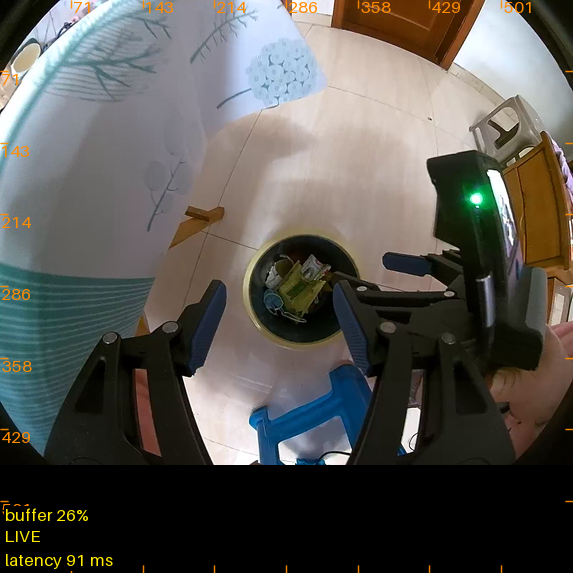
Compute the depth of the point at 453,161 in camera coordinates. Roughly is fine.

Approximately 77 mm

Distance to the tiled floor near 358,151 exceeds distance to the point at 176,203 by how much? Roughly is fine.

Approximately 600 mm

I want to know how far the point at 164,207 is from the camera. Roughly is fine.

Approximately 150 mm

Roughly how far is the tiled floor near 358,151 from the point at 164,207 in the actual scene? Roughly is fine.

Approximately 776 mm

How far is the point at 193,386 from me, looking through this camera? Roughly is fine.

Approximately 579 mm

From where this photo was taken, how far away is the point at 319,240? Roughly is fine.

Approximately 488 mm

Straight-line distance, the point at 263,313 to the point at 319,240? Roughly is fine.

Approximately 210 mm

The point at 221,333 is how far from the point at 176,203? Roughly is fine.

Approximately 597 mm

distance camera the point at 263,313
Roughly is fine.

Approximately 481 mm

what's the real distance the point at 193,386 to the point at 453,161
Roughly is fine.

Approximately 871 mm

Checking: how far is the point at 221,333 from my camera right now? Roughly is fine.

Approximately 632 mm

